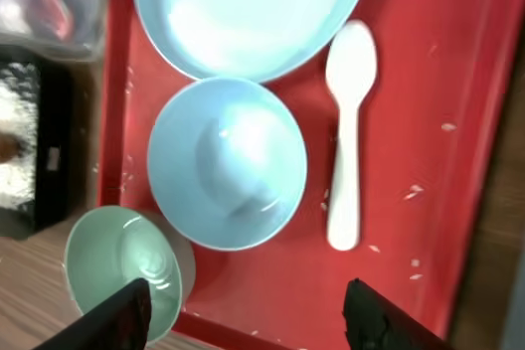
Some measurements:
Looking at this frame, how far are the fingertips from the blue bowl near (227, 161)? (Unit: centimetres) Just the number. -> 18.0
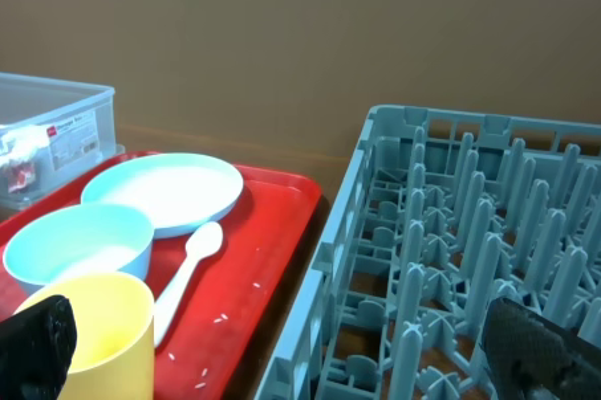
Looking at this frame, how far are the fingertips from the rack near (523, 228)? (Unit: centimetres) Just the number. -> 41.1
